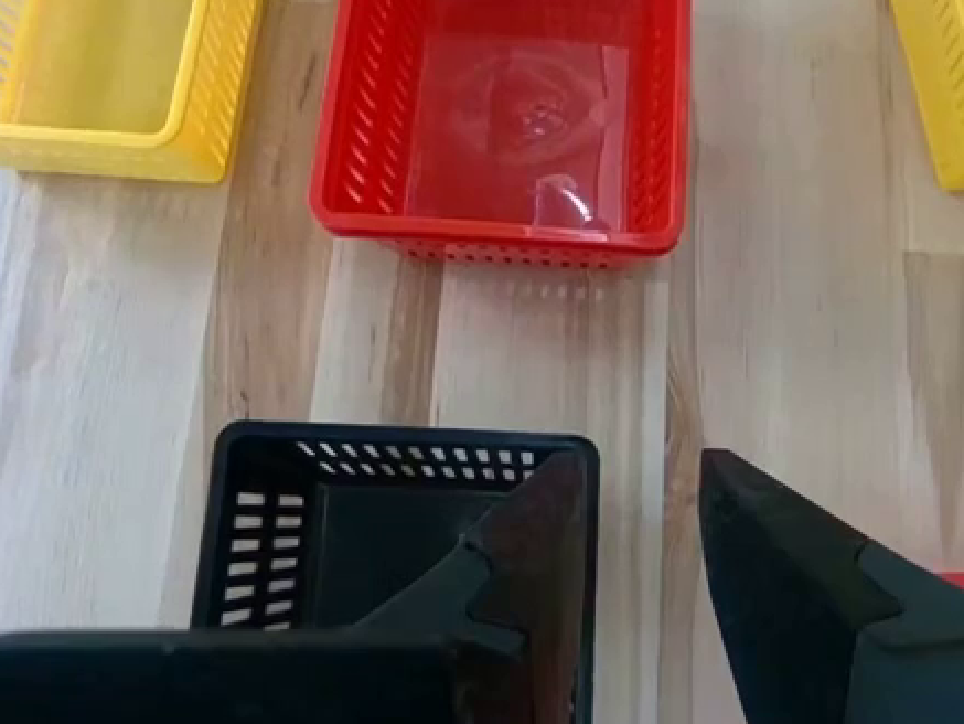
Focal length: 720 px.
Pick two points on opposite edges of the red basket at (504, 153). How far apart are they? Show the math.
Real size ≈ 11.5 cm
Edges: (323, 112), (687, 112)
Size in the image = 687 - 323 = 364 px
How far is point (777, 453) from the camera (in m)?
0.271
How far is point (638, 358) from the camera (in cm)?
27.7
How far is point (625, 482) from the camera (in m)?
0.267
